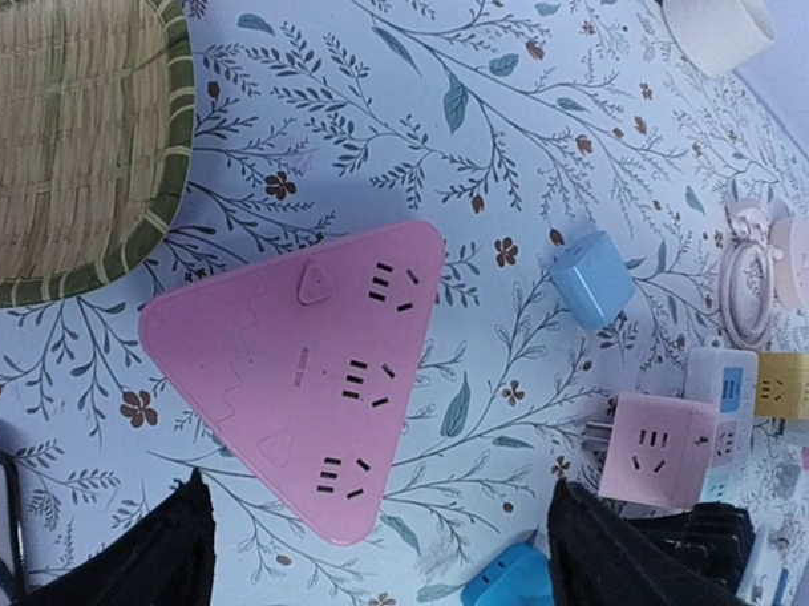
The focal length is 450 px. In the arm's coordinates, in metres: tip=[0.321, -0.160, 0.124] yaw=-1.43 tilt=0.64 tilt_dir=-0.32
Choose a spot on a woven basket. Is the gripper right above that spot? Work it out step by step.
Woven basket: at (79, 80)
Spot straight below the gripper: (316, 435)
Offset right in the picture ~ -0.123 m
Offset up in the picture ~ 0.163 m
Picture right, in the arm's axes = (cos(yaw), sin(yaw)) = (cos(-1.43), sin(-1.43)) = (0.140, -0.990)
Picture up, in the arm's axes = (-sin(yaw), cos(yaw)) = (0.990, 0.140)
Move = offset right * picture right + offset up * picture up = -0.123 * (0.140, -0.990) + 0.163 * (0.990, 0.140) = (0.144, 0.145) m
New position = tip + move = (0.321, -0.160) + (0.144, 0.145) = (0.465, -0.015) m
Distance to move = sqrt(0.144**2 + 0.145**2) = 0.204 m
Lined up (within 0.02 m)? 0.204 >= 0.02, so no
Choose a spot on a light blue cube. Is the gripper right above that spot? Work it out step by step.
Light blue cube: at (591, 277)
Spot straight below the gripper: (316, 435)
Offset right in the picture ~ 0.152 m
Offset up in the picture ~ 0.070 m
Picture right, in the arm's axes = (cos(yaw), sin(yaw)) = (cos(-1.43), sin(-1.43)) = (0.140, -0.990)
Picture up, in the arm's axes = (-sin(yaw), cos(yaw)) = (0.990, 0.140)
Move = offset right * picture right + offset up * picture up = 0.152 * (0.140, -0.990) + 0.070 * (0.990, 0.140) = (0.091, -0.141) m
New position = tip + move = (0.321, -0.160) + (0.091, -0.141) = (0.412, -0.301) m
Distance to move = sqrt(0.091**2 + (-0.141)**2) = 0.168 m
Lined up (within 0.02 m)? 0.168 >= 0.02, so no
